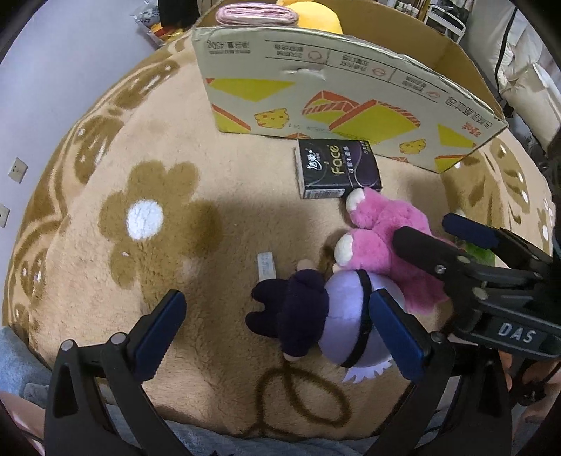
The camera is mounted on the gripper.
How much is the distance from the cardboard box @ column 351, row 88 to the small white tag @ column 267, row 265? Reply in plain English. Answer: The distance from the cardboard box @ column 351, row 88 to the small white tag @ column 267, row 265 is 5.3 inches.
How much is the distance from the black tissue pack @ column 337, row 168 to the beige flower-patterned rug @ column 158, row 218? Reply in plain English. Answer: The distance from the black tissue pack @ column 337, row 168 to the beige flower-patterned rug @ column 158, row 218 is 5.6 inches.
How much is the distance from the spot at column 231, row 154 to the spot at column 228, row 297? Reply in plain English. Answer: The distance from the spot at column 231, row 154 to the spot at column 228, row 297 is 4.6 inches.
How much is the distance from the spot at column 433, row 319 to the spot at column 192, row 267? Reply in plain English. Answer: The distance from the spot at column 433, row 319 to the spot at column 192, row 267 is 8.2 inches.
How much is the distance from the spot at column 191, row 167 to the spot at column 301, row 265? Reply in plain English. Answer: The distance from the spot at column 191, row 167 to the spot at column 301, row 265 is 4.7 inches.
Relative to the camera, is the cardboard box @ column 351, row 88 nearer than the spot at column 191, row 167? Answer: Yes
